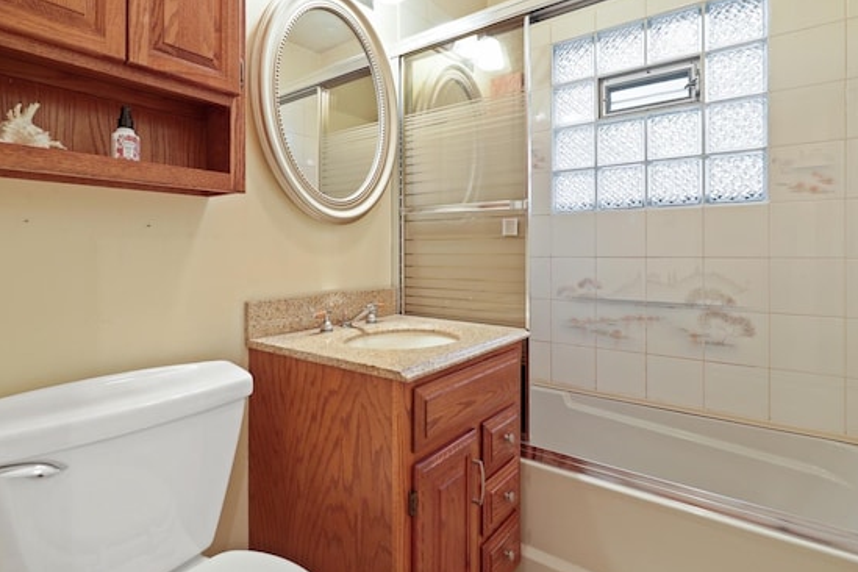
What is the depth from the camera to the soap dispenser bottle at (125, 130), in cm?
95.7
